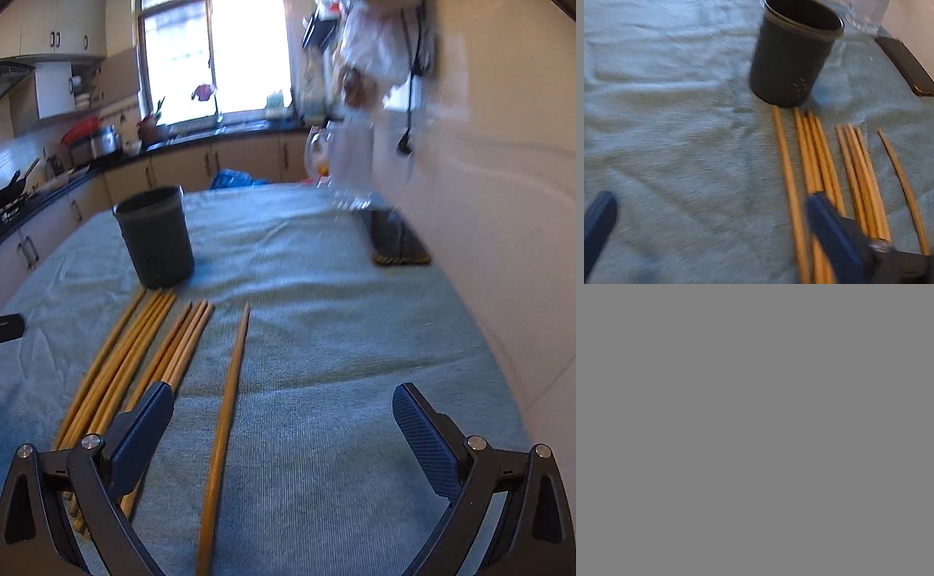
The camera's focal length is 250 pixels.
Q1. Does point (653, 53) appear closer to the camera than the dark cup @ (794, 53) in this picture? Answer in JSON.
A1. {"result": false}

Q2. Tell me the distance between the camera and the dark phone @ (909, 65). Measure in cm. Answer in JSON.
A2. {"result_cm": 40}

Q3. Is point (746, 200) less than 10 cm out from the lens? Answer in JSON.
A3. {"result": false}

